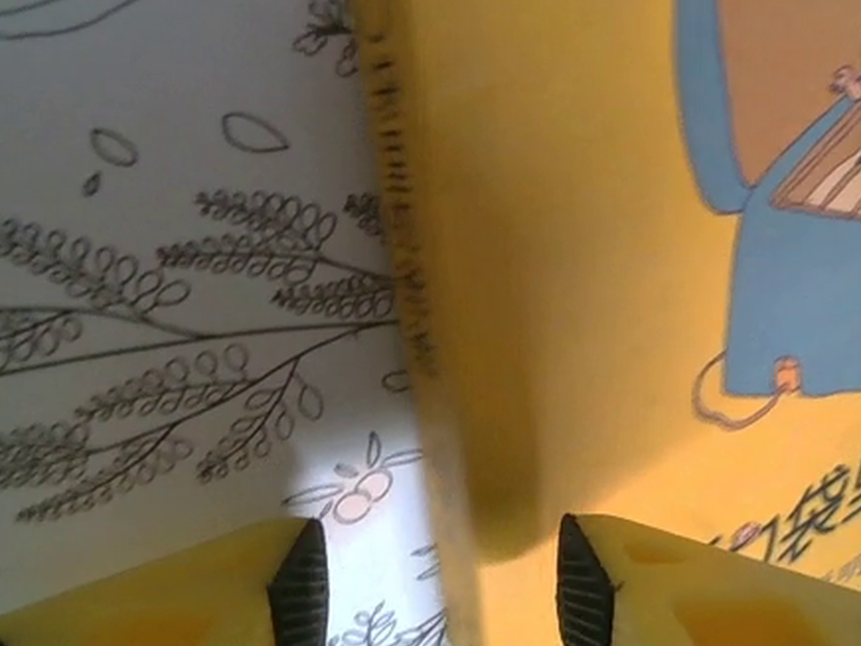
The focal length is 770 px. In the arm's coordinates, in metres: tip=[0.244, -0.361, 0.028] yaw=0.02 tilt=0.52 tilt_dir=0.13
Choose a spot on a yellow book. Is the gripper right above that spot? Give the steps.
Yellow book: at (705, 50)
Going straight down, the gripper lands at: (399, 494)
Error right in the picture ≈ 0.036 m
Error up in the picture ≈ 0.056 m
Picture right, in the arm's axes = (cos(yaw), sin(yaw)) = (cos(0.02), sin(0.02)) = (1.000, 0.020)
Picture up, in the arm's axes = (-sin(yaw), cos(yaw)) = (-0.020, 1.000)
Move = error right * picture right + error up * picture up = 0.036 * (1.000, 0.020) + 0.056 * (-0.020, 1.000) = (0.035, 0.057) m
Target = tip + move = (0.244, -0.361) + (0.035, 0.057) = (0.279, -0.304) m
Distance to move = sqrt(0.035^2 + 0.057^2) = 0.067 m
Lined up (within 0.02 m)? 0.067 >= 0.02, so no
